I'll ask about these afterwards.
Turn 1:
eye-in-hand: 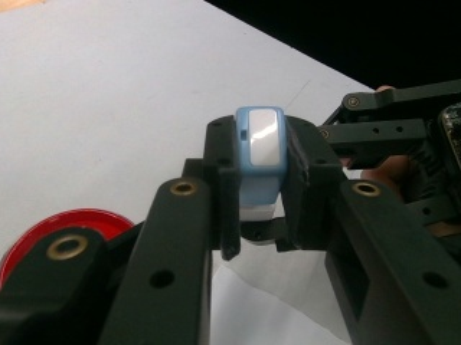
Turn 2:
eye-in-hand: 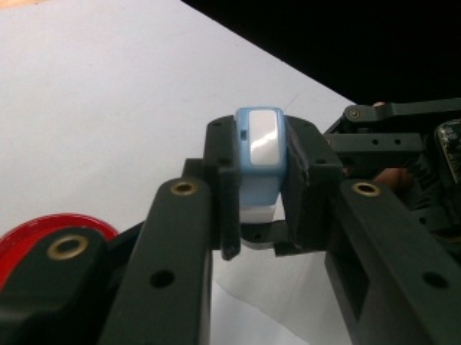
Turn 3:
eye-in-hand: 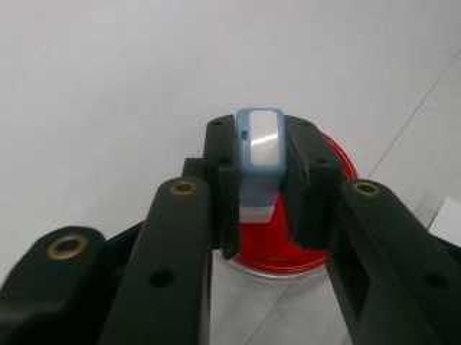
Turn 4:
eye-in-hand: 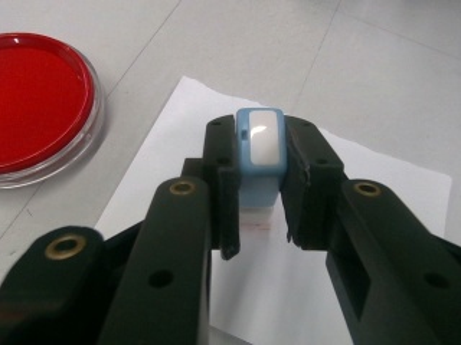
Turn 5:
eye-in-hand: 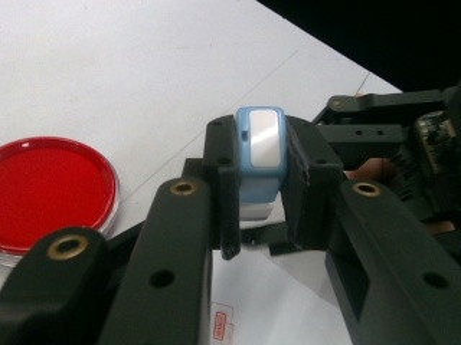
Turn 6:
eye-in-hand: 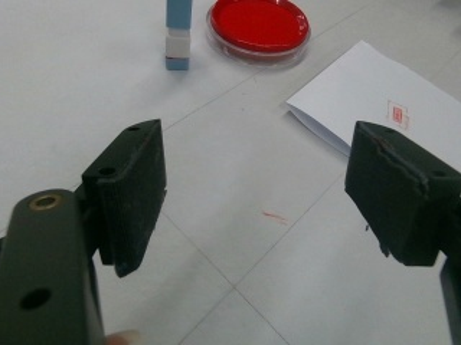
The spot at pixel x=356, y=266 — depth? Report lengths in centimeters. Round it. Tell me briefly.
15 cm or so.
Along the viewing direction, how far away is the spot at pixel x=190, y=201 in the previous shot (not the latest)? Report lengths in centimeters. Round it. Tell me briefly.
About 7 cm from the camera.
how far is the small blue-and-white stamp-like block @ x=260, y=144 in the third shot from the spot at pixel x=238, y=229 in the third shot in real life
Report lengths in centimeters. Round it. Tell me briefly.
The distance is about 3 cm.
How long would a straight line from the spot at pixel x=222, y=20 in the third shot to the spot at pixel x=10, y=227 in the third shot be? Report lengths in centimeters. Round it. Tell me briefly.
Straight line: 17 cm.
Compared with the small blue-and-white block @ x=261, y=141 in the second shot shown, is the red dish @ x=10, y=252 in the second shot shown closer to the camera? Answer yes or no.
No.
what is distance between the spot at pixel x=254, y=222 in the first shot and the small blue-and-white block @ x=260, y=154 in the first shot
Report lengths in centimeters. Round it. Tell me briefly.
4 cm or so.
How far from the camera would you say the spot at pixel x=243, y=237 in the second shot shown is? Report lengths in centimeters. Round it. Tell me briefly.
Around 13 cm.
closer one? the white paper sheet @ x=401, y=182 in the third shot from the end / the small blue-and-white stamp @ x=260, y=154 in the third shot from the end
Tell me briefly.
Pretty sure it's the small blue-and-white stamp.
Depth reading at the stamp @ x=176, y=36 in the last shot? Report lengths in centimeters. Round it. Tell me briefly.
The depth is 20 cm.
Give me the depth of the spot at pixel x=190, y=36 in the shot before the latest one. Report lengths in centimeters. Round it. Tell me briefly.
Roughly 34 cm from the viewpoint.
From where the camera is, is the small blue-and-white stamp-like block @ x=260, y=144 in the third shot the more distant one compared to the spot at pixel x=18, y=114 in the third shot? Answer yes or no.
No.
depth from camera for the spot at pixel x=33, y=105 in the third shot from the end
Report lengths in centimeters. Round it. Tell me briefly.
It's roughly 14 cm from the lens.
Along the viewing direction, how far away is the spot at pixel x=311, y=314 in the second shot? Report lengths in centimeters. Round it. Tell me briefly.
I'd estimate 22 cm.
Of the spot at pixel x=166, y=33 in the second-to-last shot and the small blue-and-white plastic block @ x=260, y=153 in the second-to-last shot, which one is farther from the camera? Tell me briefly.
The spot at pixel x=166, y=33 in the second-to-last shot is farther.
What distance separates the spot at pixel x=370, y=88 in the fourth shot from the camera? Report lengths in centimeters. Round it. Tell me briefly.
Estimated at 18 cm.
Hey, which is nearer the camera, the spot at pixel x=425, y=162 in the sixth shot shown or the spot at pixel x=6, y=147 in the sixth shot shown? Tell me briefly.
The closer one is the spot at pixel x=425, y=162 in the sixth shot shown.
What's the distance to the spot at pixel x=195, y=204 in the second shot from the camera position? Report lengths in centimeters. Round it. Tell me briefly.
Around 7 cm.
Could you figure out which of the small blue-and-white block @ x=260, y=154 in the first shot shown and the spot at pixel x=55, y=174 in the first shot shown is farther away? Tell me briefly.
The spot at pixel x=55, y=174 in the first shot shown sits farther back.
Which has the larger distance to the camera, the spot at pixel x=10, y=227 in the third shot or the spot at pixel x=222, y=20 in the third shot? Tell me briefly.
Farther: the spot at pixel x=222, y=20 in the third shot
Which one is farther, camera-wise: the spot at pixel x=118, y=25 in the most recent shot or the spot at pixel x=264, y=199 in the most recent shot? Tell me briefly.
Probably the spot at pixel x=118, y=25 in the most recent shot.
